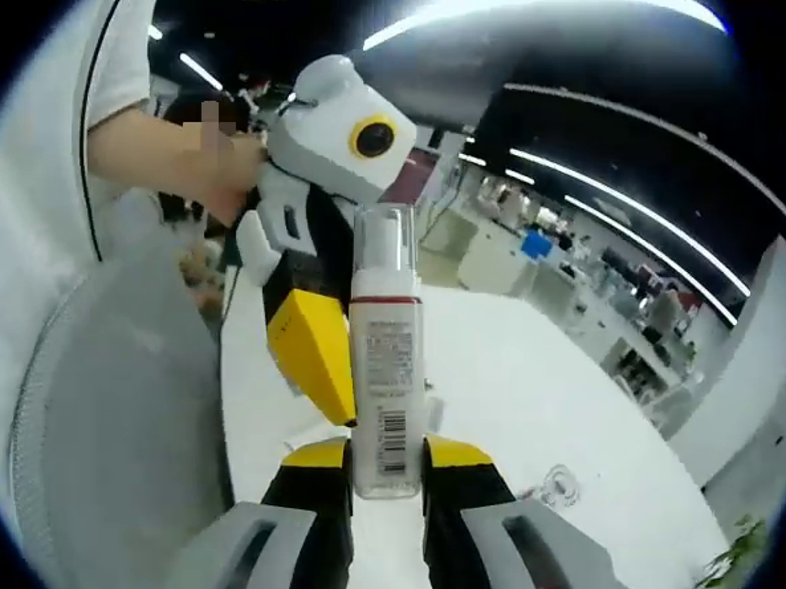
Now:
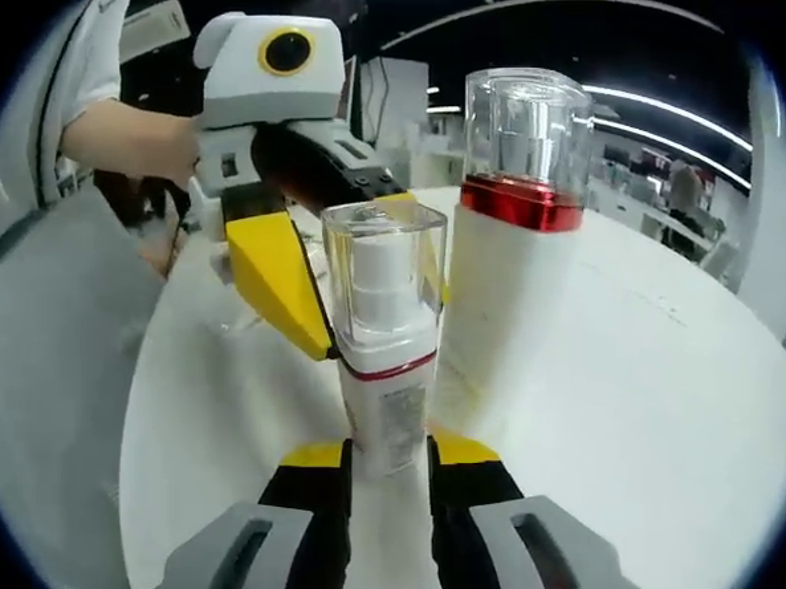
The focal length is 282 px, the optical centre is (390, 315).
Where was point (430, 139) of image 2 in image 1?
[450, 193]
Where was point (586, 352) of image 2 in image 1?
hidden
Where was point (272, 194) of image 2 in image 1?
moved
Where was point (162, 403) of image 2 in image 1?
hidden
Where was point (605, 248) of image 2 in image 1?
[569, 406]
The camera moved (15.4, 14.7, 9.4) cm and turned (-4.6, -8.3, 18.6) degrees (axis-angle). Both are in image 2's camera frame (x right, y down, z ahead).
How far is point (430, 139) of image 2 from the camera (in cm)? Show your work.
In image 1: (450, 193)
Lens distortion: too large to triangulate
Depth: about 314.2 cm
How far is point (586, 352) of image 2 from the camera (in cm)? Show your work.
In image 1: hidden, so can't triangulate
Depth: about 19.7 cm
